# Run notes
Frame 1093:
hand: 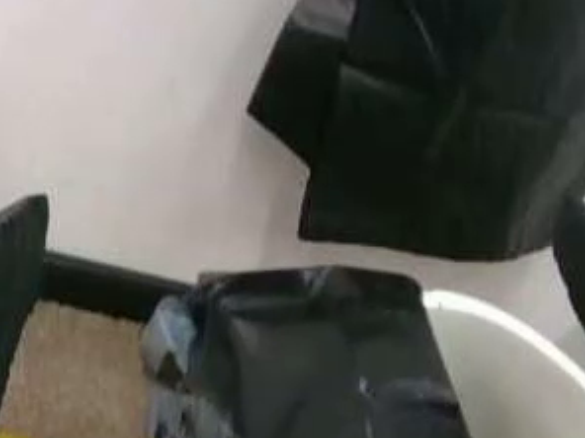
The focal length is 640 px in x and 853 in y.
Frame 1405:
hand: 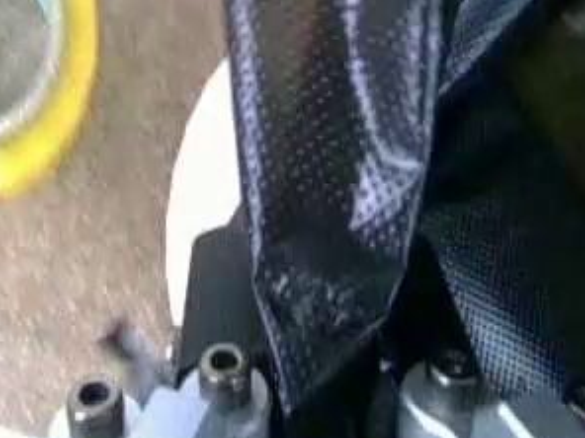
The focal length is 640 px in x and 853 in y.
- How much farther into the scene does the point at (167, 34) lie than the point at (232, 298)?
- 269 millimeters
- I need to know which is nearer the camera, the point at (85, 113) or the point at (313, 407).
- the point at (313, 407)
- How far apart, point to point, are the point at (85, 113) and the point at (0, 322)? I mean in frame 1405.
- 99 millimeters
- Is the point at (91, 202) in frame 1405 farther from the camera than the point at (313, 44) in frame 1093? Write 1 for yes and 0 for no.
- 0
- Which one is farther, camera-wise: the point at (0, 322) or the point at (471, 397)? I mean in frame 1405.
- the point at (0, 322)
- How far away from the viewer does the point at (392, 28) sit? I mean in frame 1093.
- 471 millimeters
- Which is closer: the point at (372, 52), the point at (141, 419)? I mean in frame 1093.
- the point at (372, 52)
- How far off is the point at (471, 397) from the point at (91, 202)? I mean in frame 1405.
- 297 millimeters
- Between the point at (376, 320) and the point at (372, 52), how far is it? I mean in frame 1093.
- 155 millimeters
